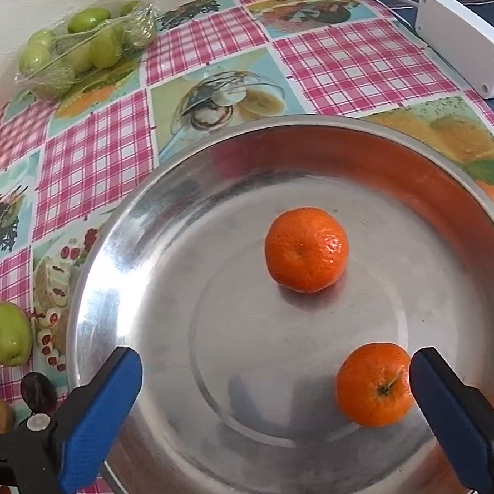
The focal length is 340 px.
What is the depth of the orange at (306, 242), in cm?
15.6
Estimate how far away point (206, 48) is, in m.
0.284
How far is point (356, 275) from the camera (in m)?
0.174
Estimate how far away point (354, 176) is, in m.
0.189
